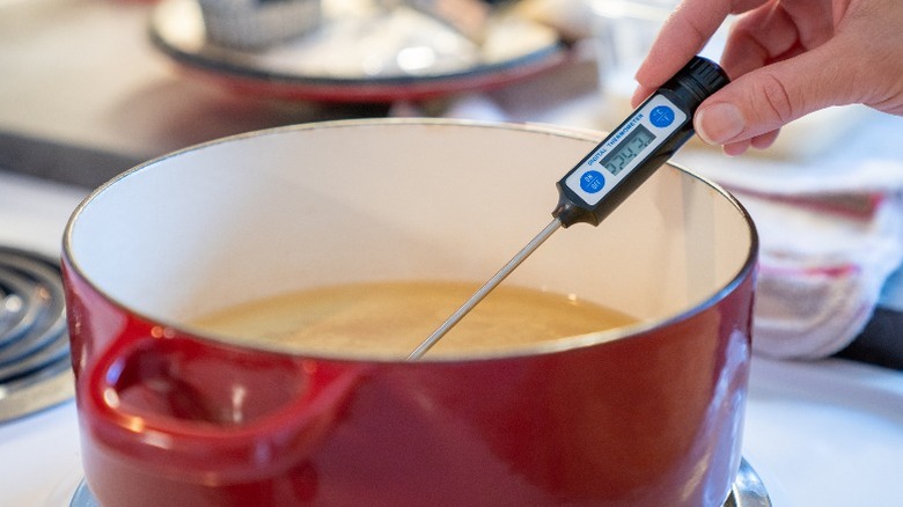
distant one of the black thermometer cap, the pot rim: the black thermometer cap
farther from viewpoint the surface at x=419, y=199 vs the pot handle: the surface at x=419, y=199
est. distance the pot handle @ x=211, y=403 to the black thermometer cap @ x=700, y=78: 25.0 centimeters
the surface at x=465, y=274 or the surface at x=636, y=424 nearer camera: the surface at x=636, y=424
3D dist the red pot @ x=430, y=403 to the pot rim @ x=478, y=355: 2.2 centimeters
the surface at x=465, y=274 → the surface at x=419, y=199 length: 4.5 centimeters
closer one (the surface at x=790, y=362, the red pot): the red pot
